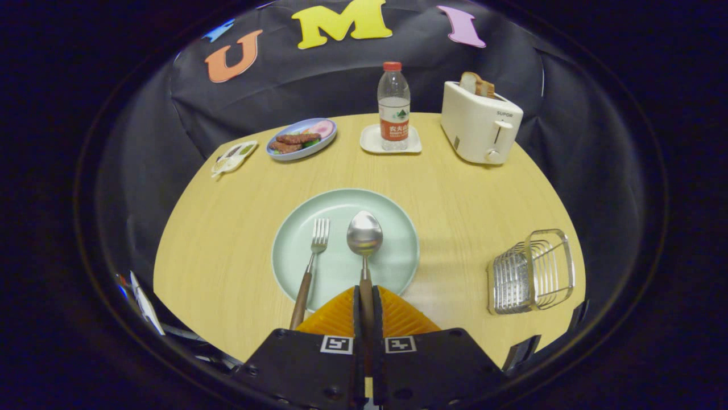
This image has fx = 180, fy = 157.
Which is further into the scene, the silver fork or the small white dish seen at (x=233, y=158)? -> small white dish
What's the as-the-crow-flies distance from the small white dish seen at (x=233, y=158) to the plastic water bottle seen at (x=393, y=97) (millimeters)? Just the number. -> 514
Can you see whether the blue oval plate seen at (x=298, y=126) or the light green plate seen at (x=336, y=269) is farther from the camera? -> blue oval plate
